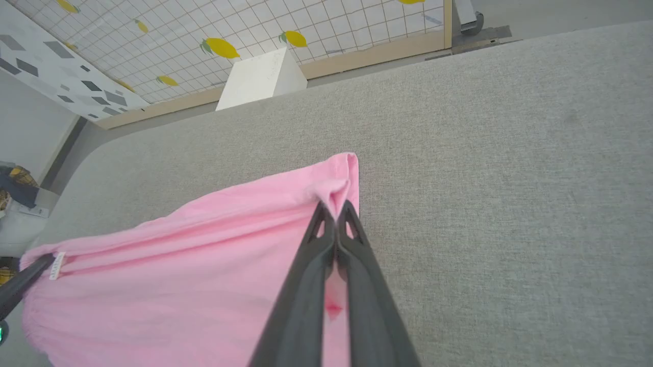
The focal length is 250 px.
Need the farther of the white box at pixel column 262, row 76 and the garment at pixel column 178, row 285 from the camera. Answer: the white box
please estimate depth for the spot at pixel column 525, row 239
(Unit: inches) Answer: 6.3 inches
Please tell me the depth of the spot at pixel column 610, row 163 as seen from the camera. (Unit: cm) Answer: 16.2 centimeters
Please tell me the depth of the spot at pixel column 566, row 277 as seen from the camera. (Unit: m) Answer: 0.145 meters
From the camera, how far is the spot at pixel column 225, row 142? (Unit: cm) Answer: 33.2 centimeters
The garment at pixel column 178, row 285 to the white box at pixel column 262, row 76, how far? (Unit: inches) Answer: 27.7 inches
